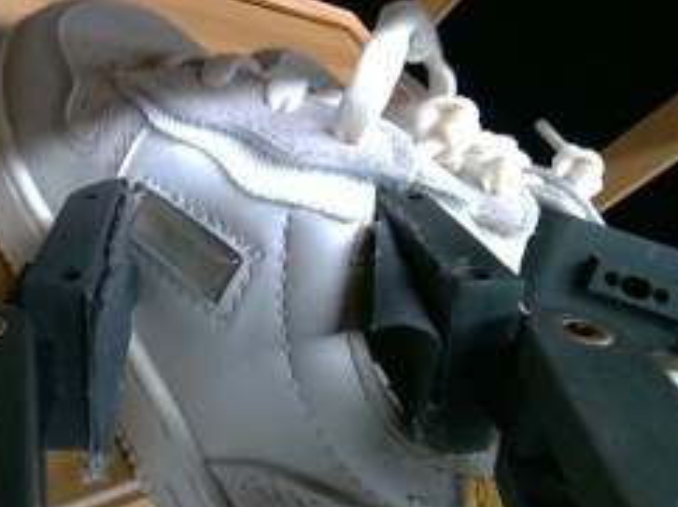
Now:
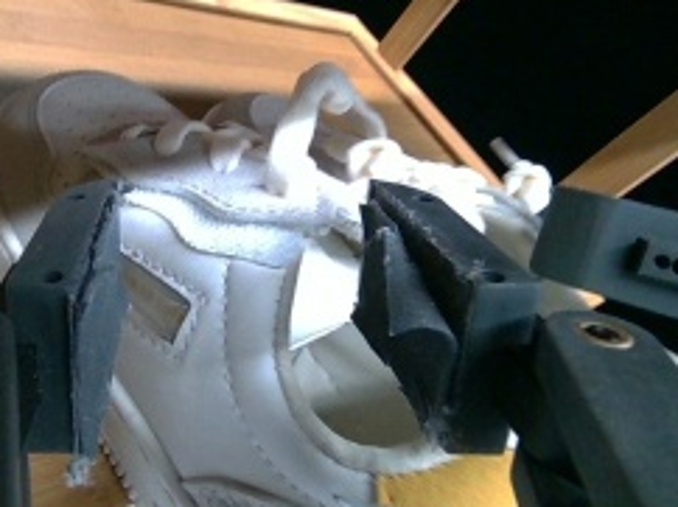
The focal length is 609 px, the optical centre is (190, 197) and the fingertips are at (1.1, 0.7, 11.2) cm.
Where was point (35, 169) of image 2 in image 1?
[54, 98]
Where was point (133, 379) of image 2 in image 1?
[159, 342]
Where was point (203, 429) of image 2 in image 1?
[246, 405]
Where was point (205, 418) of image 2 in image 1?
[251, 392]
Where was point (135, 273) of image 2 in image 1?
[174, 218]
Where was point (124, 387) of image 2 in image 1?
[146, 350]
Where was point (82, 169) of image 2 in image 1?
[112, 98]
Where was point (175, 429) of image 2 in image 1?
[209, 402]
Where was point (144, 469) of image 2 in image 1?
[160, 444]
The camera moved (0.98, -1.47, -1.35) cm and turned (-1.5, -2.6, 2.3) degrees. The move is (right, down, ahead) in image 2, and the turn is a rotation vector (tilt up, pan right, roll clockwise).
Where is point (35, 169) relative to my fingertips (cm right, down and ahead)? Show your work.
Same point in image 1: (54, 98)
Lens distortion: small
With the camera's turn undone = (54, 98) rotated by (1.5, 2.6, -2.3) degrees = (78, 88)
Disparity in y = 88 − 169 = -81 px
Pixels from centre = 88 − 197 = -109 px
Depth = (focal length × move down − pixels from centre × move ahead) / disparity = (609 × (-1.47) − (-109) × (-1.35)) / (-81) = (-895.23 − 147.15) / (-81) = -1042.38 / (-81) = 12.9 cm
Right of the camera = (x − centre x) × depth / focal length = (35 − 190) × 12.9 / 609 = -3.3 cm
Down from the camera = (y − centre y) × depth / focal length = (169 − 197) × 12.9 / 609 = -0.6 cm
Offset = (right, down, depth) − fingertips = (-3.3, -0.6, 12.9) − (1.1, 0.7, 11.2) = (-4.4, -1.3, 1.7) cm
Between the fingers? no
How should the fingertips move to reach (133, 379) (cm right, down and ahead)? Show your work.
Same point in image 1: (159, 342)
Lens distortion: small
With the camera's turn undone = (159, 342) rotated by (1.5, 2.6, -2.3) degrees = (192, 326)
Disparity in x = 192 − 133 = 59 px
Pixels from centre = 192 − 190 = 2 px
Depth = (focal length × move right − pixels from centre × move ahead) / disparity = (609 × 0.98 − 2 × (-1.35)) / 59 = (596.82 − (-2.7)) / 59 = 599.52 / 59 = 10.2 cm
Right of the camera = (x − centre x) × depth / focal length = (133 − 190) × 10.2 / 609 = -1.0 cm
Down from the camera = (y − centre y) × depth / focal length = (379 − 197) × 10.2 / 609 = 3.0 cm
Offset = (right, down, depth) − fingertips = (-1.0, 3.0, 10.2) − (1.1, 0.7, 11.2) = (-2.1, 2.3, -1.0) cm
Between the fingers? no
